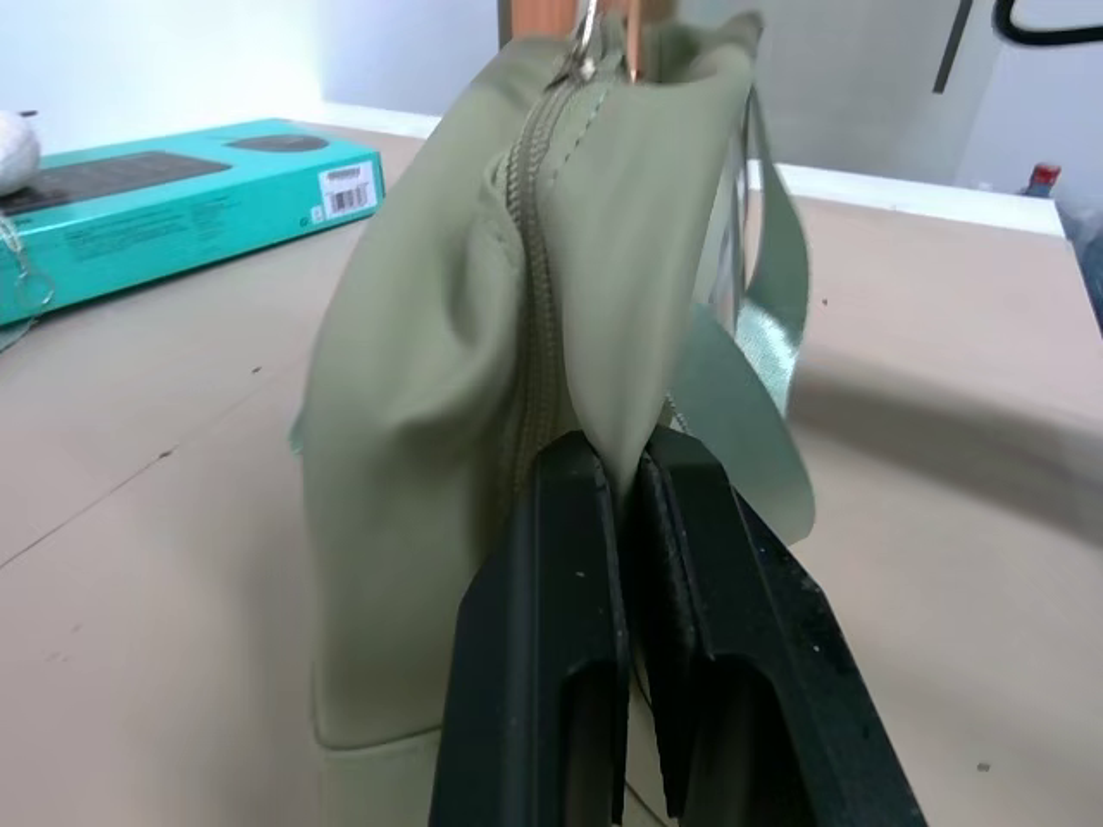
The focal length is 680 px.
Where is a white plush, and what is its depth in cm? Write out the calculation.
Pixel: (21, 150)
Opposite edges: (19, 116), (19, 188)
Apparent size = 188 − 116 = 72 px
Real size ≈ 4.1 cm
Distance from the camera = focal length × real size ÷ apparent size = 680 × 4.1 ÷ 72 = 38.7 cm
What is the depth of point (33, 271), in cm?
33.8
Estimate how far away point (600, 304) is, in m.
0.090
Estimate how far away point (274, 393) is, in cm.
31.9
